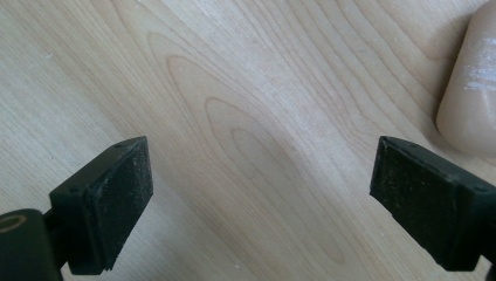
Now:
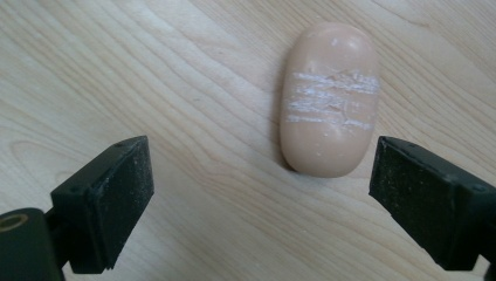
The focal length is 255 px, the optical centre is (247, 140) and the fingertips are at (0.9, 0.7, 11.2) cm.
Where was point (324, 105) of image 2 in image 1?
out of view
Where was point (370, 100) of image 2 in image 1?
out of view
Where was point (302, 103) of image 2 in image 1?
[491, 71]
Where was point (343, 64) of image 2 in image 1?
out of view
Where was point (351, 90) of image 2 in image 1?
out of view
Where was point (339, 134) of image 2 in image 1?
out of view
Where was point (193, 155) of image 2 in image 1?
[346, 107]
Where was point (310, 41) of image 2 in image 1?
out of view
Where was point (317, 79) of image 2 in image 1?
out of view
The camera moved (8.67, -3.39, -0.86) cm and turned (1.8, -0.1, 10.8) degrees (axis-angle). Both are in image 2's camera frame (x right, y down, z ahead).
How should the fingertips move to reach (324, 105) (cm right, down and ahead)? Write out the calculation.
Match in image 1: out of view, so can't triangulate
Depth: about 13.9 cm
Right of the camera = (x - centre x) * depth / focal length = (324 - 247) * 13.9 / 255 = 4.2 cm
Down from the camera = (y - centre y) * depth / focal length = (105 - 140) * 13.9 / 255 = -1.9 cm
From the fingertips = (right, down, depth) - fingertips = (4.2, -1.9, 13.9) - (0.9, 0.7, 11.2) = (3.3, -2.6, 2.7) cm
Between the fingers? no
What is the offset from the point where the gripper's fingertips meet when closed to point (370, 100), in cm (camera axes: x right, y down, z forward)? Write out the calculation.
Match in image 1: out of view, so can't triangulate
Depth: about 14.3 cm
Right of the camera = (x - centre x) * depth / focal length = (370 - 247) * 14.3 / 255 = 6.9 cm
Down from the camera = (y - centre y) * depth / focal length = (100 - 140) * 14.3 / 255 = -2.2 cm
From the fingertips = (right, down, depth) - fingertips = (6.9, -2.2, 14.3) - (0.9, 0.7, 11.2) = (6.0, -2.9, 3.1) cm
Between the fingers? no
